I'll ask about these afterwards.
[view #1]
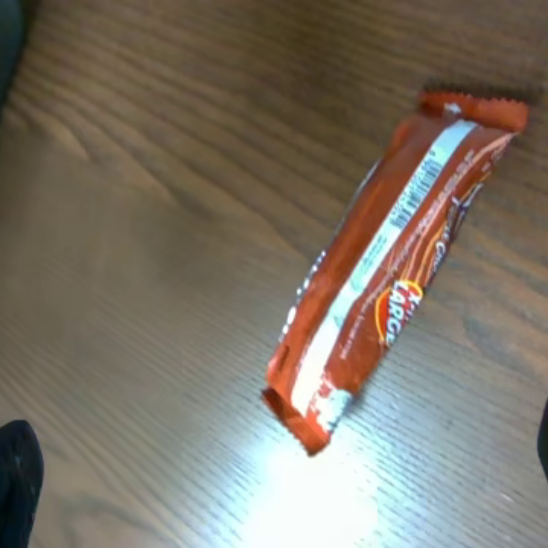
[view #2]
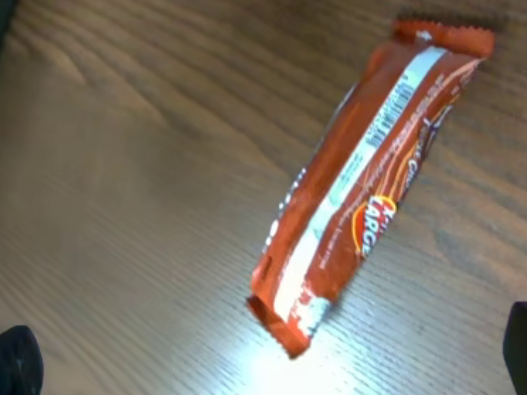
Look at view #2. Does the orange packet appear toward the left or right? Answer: Right.
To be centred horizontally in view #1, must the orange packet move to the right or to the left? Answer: Left.
